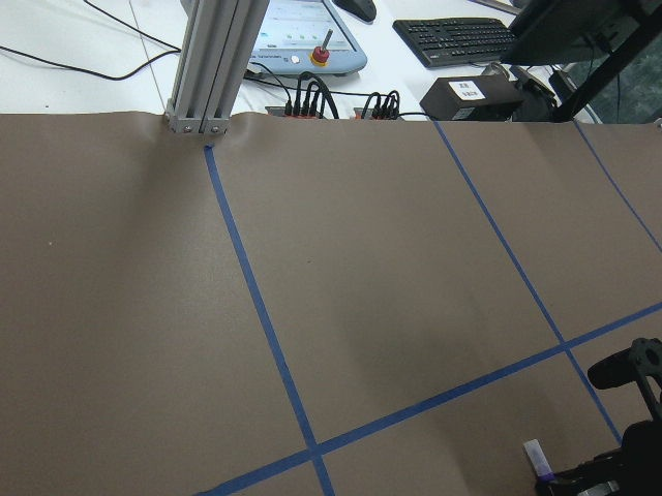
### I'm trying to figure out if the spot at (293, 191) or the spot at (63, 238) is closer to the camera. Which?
the spot at (63, 238)

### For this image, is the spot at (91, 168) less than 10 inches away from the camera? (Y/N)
N

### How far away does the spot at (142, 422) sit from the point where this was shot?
15.3 inches

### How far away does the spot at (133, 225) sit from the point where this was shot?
18.6 inches

